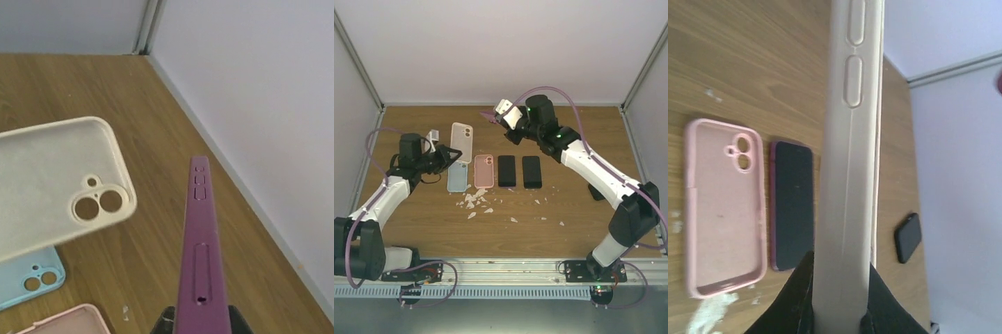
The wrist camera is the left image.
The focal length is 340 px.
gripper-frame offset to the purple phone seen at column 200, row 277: left 0 millimetres; up 20 millimetres; back 4 millimetres
